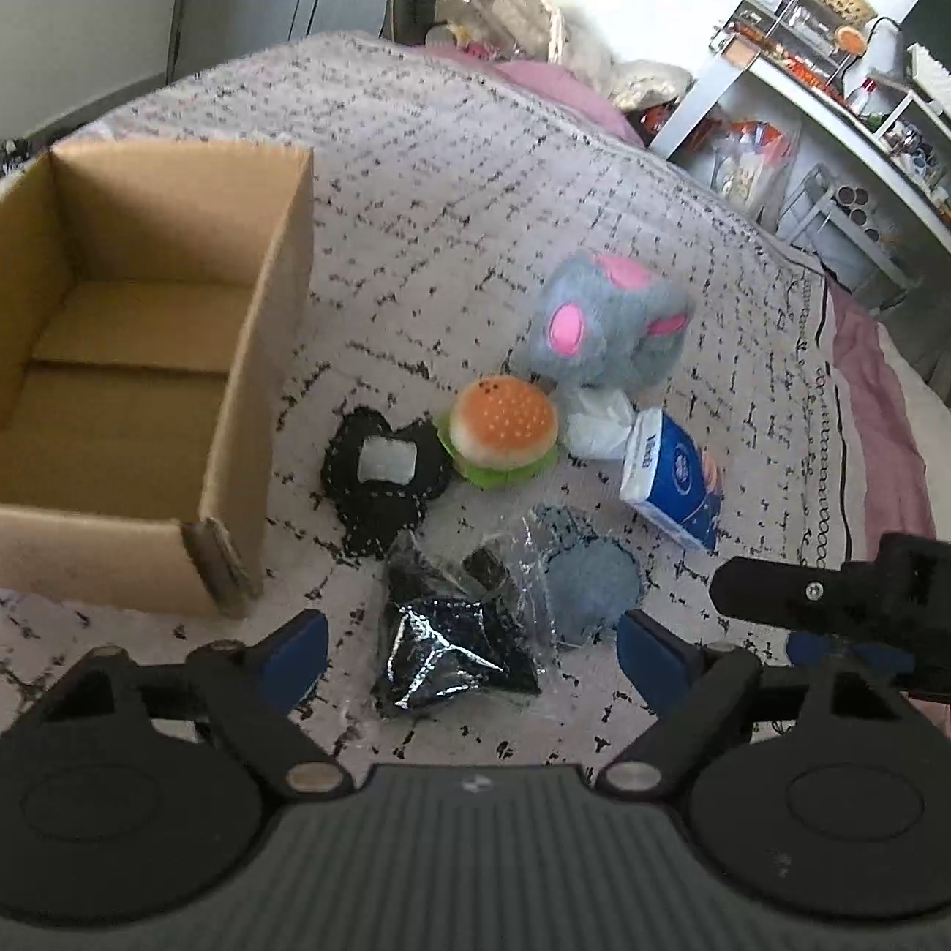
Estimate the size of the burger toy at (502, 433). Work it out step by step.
Physical size ≈ 5.0 cm
Edge pixels: (473, 383), (528, 478)
Size in the image = √((528 − 473)² + (478 − 383)²) = 110 px
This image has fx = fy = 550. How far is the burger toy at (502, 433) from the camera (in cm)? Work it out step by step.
Distance = focal length × physical size / size in the image = 550 × 5.0 / 110 = 25.0 cm
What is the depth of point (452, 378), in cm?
28.2
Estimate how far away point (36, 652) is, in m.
0.157
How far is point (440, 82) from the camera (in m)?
0.498
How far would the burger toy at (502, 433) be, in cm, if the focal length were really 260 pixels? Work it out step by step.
Distance = focal length × physical size / size in the image = 260 × 5.0 / 110 = 11.8 cm
